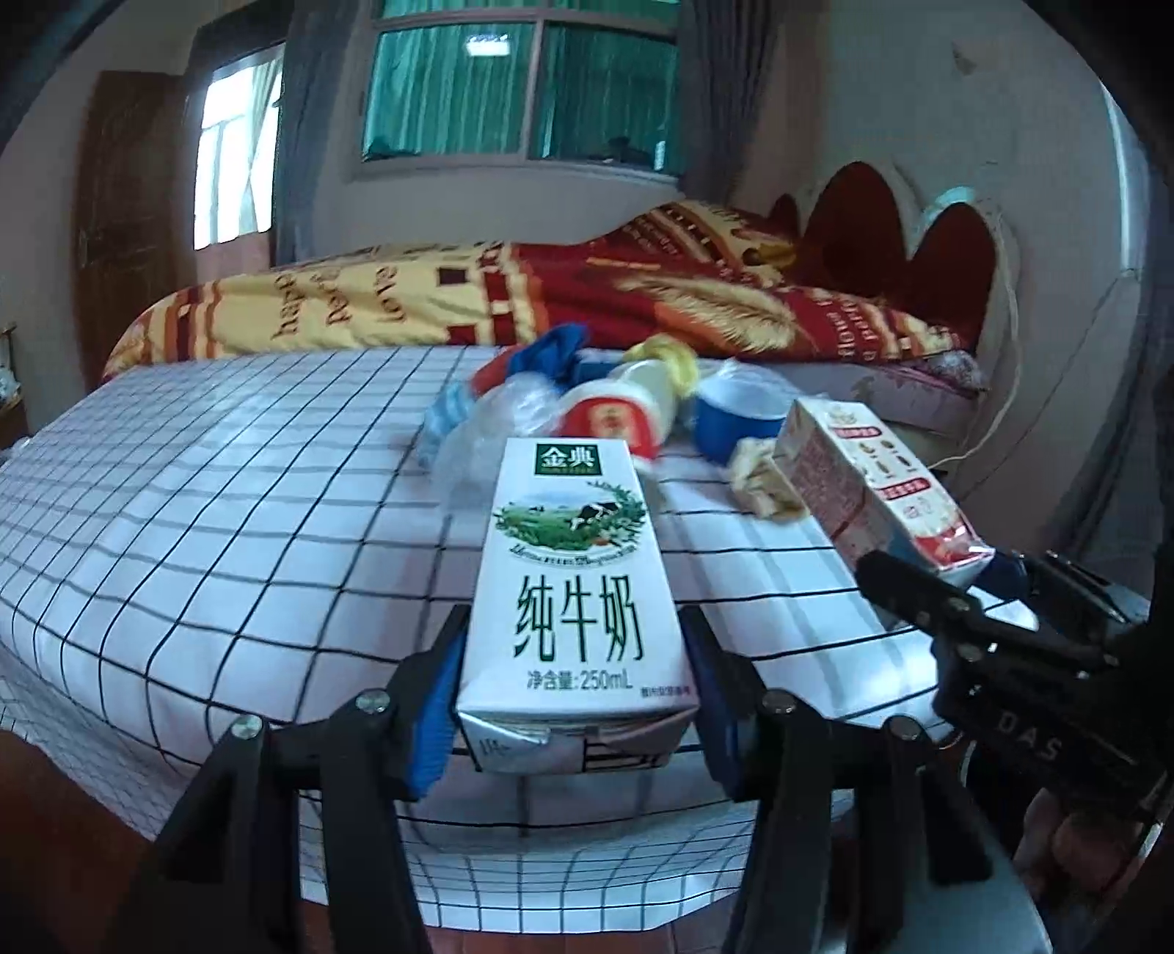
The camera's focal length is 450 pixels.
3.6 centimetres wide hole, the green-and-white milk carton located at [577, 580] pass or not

no

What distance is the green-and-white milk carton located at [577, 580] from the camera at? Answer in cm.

Looking through the camera, the green-and-white milk carton located at [577, 580] is about 12 centimetres away.

